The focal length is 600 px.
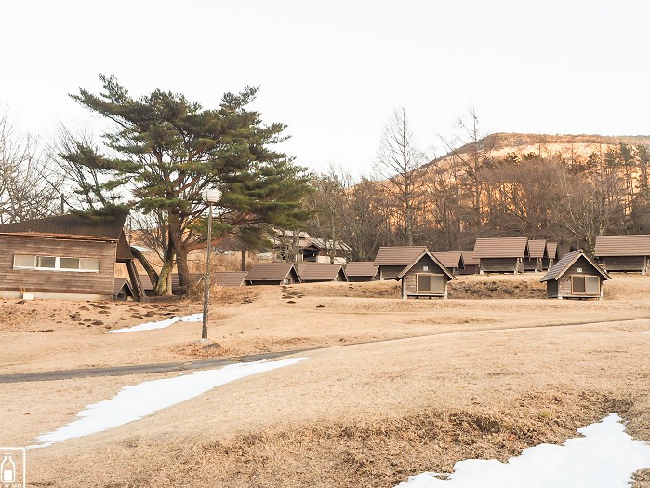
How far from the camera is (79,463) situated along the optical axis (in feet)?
25.6

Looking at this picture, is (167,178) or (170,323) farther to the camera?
(167,178)

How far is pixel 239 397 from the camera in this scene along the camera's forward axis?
39.7 ft

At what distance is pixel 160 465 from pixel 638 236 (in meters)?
56.2

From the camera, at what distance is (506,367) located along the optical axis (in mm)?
12341

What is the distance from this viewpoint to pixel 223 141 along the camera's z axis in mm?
44038

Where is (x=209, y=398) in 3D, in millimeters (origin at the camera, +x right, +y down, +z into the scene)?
(-2512, 3356, 13100)

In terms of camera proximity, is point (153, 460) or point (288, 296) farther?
point (288, 296)

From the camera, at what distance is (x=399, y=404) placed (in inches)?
367

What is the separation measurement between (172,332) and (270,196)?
17.2m

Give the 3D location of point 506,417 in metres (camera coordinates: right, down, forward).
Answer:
(2.58, 2.46, 8.44)

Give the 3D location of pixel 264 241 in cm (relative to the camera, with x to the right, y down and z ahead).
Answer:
(-460, -17, 4580)

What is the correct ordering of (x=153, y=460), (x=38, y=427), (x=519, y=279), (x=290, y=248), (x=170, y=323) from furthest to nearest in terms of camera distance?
(x=290, y=248) > (x=519, y=279) > (x=170, y=323) > (x=38, y=427) > (x=153, y=460)

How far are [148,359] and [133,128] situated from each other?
85.0 feet

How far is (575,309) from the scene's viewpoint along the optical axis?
35.6m

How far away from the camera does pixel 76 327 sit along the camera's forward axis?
1270 inches

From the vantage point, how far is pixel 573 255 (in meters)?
42.6

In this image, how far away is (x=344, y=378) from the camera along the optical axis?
41.9ft

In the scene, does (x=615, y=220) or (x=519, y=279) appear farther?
(x=615, y=220)

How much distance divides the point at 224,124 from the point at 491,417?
127 ft

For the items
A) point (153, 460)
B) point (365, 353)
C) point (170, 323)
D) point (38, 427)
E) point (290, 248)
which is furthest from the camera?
point (290, 248)

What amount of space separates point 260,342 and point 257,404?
15283 mm

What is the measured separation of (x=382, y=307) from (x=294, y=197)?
12453 mm
